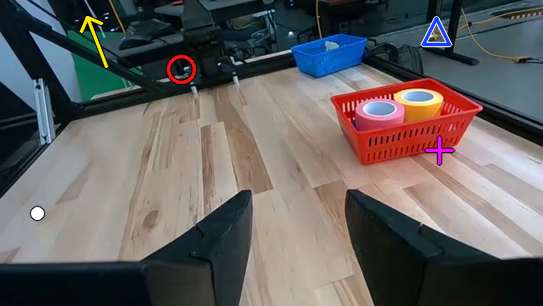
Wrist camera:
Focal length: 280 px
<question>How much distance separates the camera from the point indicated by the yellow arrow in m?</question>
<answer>3.055 metres</answer>
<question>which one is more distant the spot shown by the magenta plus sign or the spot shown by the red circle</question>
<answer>the spot shown by the red circle</answer>
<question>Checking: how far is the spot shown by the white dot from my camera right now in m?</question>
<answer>0.377 metres</answer>
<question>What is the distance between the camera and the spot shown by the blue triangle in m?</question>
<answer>3.566 metres</answer>
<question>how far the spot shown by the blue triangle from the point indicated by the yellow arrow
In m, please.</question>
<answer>4.232 metres</answer>
